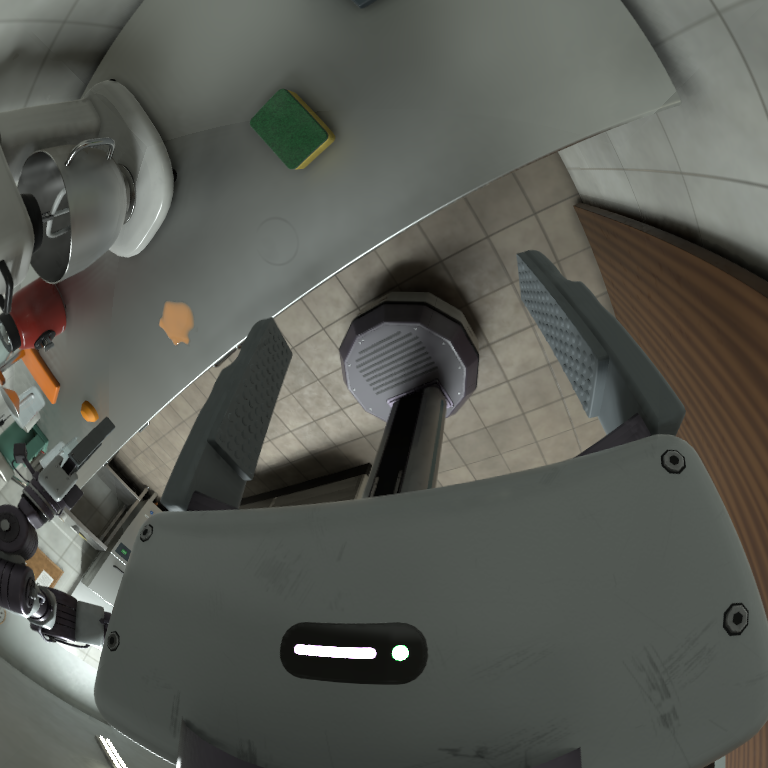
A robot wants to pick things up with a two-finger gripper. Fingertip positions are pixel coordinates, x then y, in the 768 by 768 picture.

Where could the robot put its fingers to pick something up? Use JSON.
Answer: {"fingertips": [[294, 174], [332, 116]]}

